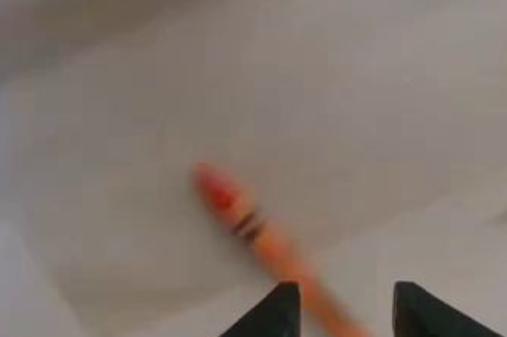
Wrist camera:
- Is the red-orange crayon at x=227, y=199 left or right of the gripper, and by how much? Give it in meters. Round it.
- It's 0.03 meters left.
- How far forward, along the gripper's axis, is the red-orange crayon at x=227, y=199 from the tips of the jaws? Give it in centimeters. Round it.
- Still 3 centimeters.
